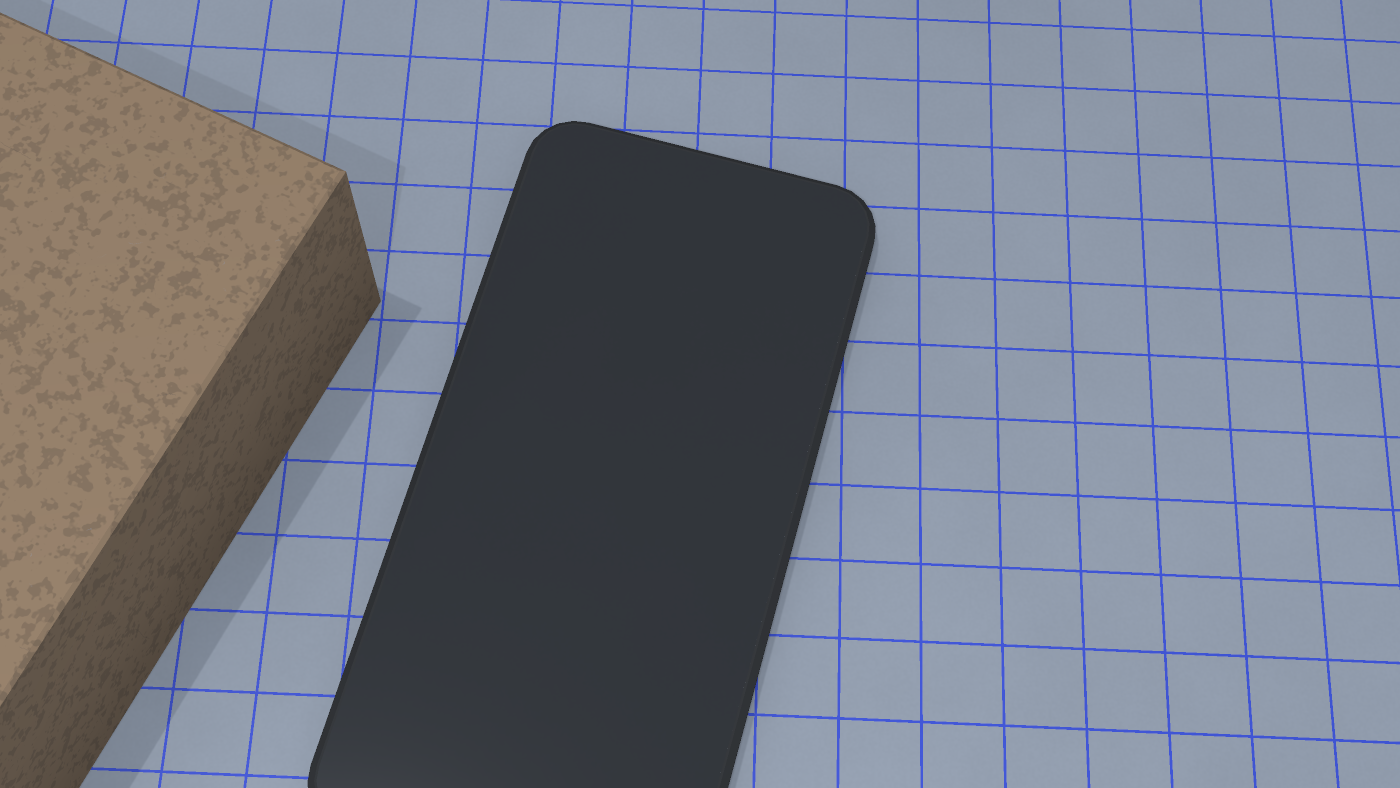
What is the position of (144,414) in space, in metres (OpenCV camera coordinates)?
(-0.098, 0.004, 0.359)

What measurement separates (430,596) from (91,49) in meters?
0.15

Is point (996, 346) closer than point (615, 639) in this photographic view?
No

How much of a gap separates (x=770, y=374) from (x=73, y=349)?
13.9cm

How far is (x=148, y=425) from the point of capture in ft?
1.18

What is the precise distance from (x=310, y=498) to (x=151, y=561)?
47mm

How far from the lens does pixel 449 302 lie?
17.06 inches

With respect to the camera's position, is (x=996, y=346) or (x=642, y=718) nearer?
(x=642, y=718)

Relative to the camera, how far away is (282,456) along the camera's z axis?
16.39 inches

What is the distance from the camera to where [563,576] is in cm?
40.1

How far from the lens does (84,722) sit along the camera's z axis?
1.239 ft

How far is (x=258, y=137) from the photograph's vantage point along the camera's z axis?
0.38m

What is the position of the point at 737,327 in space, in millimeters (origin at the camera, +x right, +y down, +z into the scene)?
(8, -14, 424)

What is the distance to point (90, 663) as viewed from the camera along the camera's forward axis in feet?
1.21

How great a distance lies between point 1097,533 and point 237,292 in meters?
0.18

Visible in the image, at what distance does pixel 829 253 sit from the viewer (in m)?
0.43

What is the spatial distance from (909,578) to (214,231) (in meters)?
0.15

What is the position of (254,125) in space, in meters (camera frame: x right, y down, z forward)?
(-0.098, -0.059, 0.449)

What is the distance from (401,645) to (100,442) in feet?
0.24

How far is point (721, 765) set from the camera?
0.39 meters
